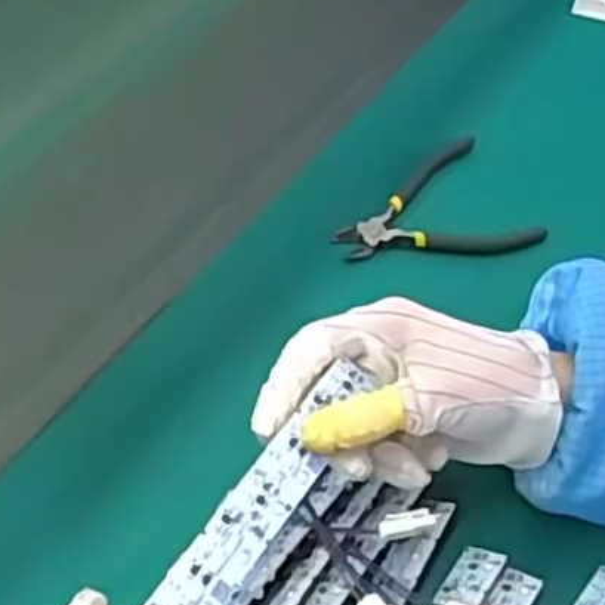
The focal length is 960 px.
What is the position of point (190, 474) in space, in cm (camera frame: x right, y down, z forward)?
(-5.5, 8.5, 48.8)

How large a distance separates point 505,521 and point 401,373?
106 millimetres

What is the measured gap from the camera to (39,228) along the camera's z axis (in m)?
0.617

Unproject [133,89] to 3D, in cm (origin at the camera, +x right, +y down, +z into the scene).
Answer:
(-12.1, -15.5, 70.7)

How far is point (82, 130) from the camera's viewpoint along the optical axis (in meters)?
0.671

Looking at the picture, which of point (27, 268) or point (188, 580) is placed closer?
point (188, 580)

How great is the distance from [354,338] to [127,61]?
1.293 feet

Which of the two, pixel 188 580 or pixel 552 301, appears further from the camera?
pixel 552 301

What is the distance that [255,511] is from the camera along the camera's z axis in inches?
15.16

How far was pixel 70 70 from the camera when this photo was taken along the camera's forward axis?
2.317 ft

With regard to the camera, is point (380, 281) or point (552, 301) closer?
point (552, 301)

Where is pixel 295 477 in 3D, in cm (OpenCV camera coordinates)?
(-0.3, 7.1, 39.7)

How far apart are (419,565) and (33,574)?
18.1 centimetres

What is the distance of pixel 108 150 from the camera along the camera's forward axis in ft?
2.179

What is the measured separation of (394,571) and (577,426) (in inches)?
4.37

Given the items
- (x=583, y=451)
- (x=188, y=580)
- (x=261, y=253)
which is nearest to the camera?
(x=188, y=580)

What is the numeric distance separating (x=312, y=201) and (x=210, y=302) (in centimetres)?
10.6

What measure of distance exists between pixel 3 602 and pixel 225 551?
0.146 m

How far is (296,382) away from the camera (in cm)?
41.5

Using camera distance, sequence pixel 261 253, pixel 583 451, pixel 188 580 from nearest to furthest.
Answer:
pixel 188 580 → pixel 583 451 → pixel 261 253

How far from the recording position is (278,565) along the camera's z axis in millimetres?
451

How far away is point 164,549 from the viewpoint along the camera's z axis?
0.469 m

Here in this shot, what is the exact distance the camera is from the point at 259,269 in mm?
551
